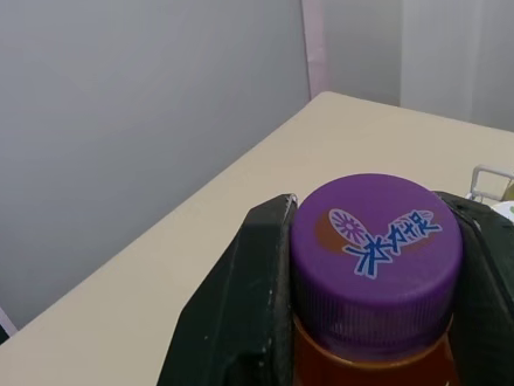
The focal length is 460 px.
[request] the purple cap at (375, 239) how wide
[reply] Approximately 1.0 in.
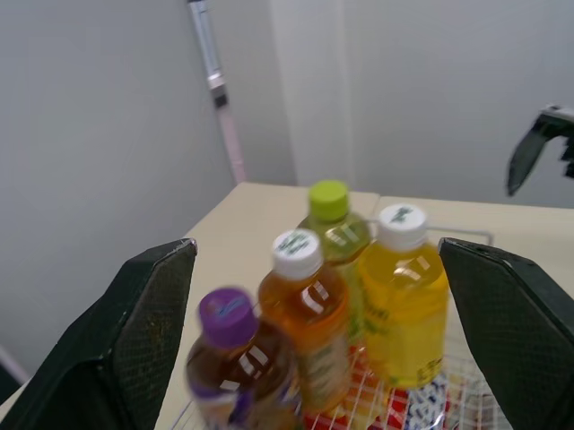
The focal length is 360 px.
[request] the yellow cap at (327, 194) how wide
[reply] Approximately 1.1 in.
